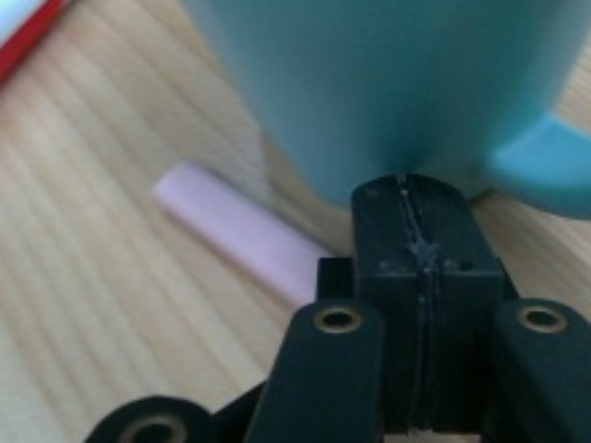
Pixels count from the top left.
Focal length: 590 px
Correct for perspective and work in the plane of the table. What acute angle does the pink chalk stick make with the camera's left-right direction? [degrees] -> 41 deg
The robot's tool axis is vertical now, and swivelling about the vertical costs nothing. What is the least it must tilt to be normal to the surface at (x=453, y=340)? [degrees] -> 44 deg
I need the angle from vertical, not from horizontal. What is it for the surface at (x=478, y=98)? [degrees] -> 6 deg
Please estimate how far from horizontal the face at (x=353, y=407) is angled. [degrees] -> 38 deg
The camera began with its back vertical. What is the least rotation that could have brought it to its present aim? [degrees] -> 60 deg
